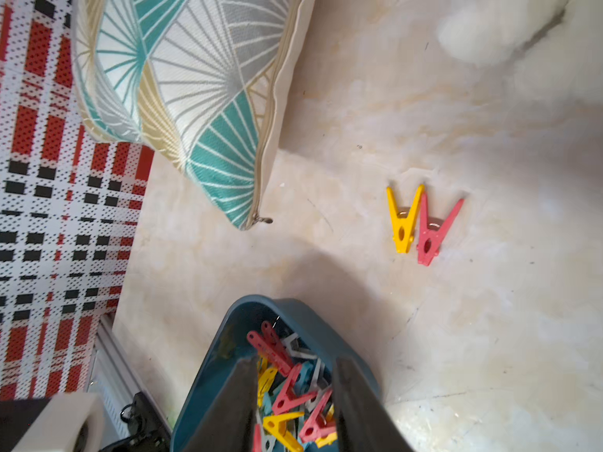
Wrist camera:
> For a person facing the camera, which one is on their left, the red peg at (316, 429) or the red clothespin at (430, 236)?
The red clothespin.
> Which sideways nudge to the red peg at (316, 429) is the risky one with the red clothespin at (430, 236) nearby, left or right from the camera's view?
Right.
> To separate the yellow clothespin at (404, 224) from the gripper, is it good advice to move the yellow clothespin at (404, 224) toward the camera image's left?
No.
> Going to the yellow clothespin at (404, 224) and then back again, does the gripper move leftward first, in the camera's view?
No.
